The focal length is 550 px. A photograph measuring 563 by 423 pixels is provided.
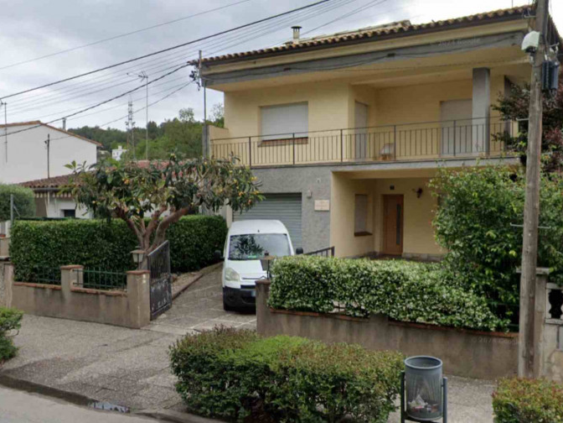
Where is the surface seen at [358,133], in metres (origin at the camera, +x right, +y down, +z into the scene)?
(2.35, -2.37, 16.83)

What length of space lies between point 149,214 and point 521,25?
12171mm

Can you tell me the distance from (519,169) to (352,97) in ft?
28.9

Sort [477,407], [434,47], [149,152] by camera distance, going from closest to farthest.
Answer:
[477,407], [434,47], [149,152]

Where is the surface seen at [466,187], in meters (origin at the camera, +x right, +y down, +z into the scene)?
(2.51, -0.32, 7.50)

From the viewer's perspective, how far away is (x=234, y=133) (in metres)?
18.8

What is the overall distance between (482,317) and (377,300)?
1.49 m

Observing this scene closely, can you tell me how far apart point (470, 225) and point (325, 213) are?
8.75 meters

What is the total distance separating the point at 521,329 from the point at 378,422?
234 cm

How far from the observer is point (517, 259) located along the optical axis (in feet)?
23.9

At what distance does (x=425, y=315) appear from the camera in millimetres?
7739

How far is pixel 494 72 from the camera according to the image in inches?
606

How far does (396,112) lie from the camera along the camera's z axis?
1756cm

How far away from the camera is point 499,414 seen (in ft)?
15.6

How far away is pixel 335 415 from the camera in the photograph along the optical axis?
5.52 metres

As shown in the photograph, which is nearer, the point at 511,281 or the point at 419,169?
the point at 511,281

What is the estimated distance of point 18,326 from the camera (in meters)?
9.01

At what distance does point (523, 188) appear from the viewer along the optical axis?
7322 millimetres

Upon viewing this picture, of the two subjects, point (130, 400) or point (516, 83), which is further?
point (516, 83)

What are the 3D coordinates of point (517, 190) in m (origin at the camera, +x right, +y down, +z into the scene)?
(3.10, -0.27, 7.27)

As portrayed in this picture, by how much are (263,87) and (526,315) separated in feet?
43.0

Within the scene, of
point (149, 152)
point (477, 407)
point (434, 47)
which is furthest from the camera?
point (149, 152)

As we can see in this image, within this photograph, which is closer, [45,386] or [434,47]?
[45,386]
